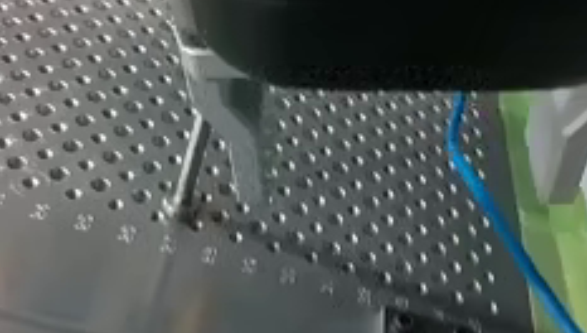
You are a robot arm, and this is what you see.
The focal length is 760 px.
Tell me if the surface at [152, 66] is farther away than the surface at [359, 331]. Answer yes or no.
Answer:
Yes
depth from camera for the surface at [399, 119]
A rough figure will do. Answer in a sentence.
Answer:
The camera sees the surface at [399, 119] at a depth of 0.49 meters.
Which is at a greater distance from the camera, the surface at [326, 112] or the surface at [8, 170]? Answer in a sentence.
Answer:
For the surface at [326, 112] versus the surface at [8, 170], the deeper object is the surface at [326, 112].
the depth at the surface at [117, 235]? A rough figure will do. Answer in a sentence.
Answer:
From the look of it, the surface at [117, 235] is 0.37 meters from the camera.
From the surface at [359, 331], how far is the surface at [399, 119]? A rough figure will do. Answer in a sentence.
Answer:
In the real scene, the surface at [359, 331] and the surface at [399, 119] are separated by 0.17 meters, point to point.
